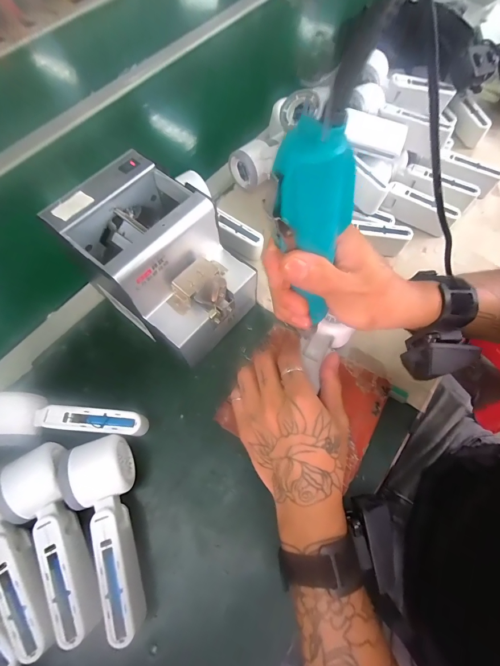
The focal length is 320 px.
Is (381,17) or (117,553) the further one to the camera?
(381,17)

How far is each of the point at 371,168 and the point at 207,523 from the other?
19.68 inches

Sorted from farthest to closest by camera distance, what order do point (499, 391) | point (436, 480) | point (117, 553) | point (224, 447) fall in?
point (499, 391), point (436, 480), point (224, 447), point (117, 553)

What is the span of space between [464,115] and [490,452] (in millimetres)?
518

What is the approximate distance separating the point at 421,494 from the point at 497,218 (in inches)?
15.97

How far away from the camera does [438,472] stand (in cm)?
41.7

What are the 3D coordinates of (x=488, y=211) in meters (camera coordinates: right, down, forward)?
(0.354, -0.180, 0.471)

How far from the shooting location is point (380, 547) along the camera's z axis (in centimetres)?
26.6

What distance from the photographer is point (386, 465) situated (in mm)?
343

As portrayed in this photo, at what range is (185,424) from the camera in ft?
1.19

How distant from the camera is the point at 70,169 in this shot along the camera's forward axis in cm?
65.9

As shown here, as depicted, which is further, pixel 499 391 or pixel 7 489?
pixel 499 391

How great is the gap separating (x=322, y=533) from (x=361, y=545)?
0.04m

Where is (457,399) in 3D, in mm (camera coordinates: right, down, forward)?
(316, 101, 485)

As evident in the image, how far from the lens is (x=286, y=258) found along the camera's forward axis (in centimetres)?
19.9

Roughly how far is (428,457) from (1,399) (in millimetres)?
540

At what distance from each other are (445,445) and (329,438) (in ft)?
0.98

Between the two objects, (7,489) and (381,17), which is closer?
(7,489)

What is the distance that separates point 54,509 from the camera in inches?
11.73

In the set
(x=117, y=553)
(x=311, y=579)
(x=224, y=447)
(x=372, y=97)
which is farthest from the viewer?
(x=372, y=97)

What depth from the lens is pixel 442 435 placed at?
47.1cm

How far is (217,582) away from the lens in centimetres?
30.2

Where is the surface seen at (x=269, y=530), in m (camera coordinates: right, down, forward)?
(0.019, 0.198, 0.319)
